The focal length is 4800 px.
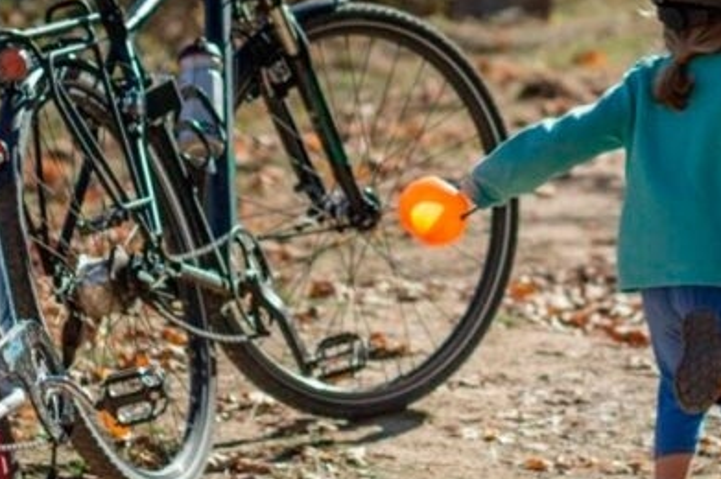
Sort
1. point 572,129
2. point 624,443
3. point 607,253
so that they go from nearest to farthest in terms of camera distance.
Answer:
point 572,129, point 624,443, point 607,253

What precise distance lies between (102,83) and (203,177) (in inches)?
32.2

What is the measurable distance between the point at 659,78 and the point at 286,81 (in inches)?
101

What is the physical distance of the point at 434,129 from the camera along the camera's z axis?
13.3 m

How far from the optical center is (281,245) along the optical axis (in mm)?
14744

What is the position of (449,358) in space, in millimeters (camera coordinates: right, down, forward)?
(222, 298, 12019)

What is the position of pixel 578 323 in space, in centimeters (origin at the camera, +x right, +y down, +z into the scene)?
(63, 24, 1398)

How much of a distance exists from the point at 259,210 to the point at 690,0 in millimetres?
4086

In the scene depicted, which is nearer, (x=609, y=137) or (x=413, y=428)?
(x=609, y=137)

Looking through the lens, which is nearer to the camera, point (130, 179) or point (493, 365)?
point (130, 179)

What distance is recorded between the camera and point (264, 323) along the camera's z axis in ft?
36.3

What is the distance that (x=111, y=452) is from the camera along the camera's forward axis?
9.67 metres

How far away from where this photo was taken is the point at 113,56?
33.7 feet

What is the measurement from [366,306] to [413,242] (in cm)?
165

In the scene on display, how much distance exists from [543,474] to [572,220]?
5836 mm

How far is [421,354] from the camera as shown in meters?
12.5

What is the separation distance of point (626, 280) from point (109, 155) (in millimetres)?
1517

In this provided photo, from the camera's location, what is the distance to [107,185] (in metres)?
10.0

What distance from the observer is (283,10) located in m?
11.4

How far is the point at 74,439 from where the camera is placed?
951cm

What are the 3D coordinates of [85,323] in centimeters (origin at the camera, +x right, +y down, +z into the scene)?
(-57, 17, 989)

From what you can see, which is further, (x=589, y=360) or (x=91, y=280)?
(x=589, y=360)

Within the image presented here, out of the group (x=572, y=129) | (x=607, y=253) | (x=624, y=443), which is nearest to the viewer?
(x=572, y=129)
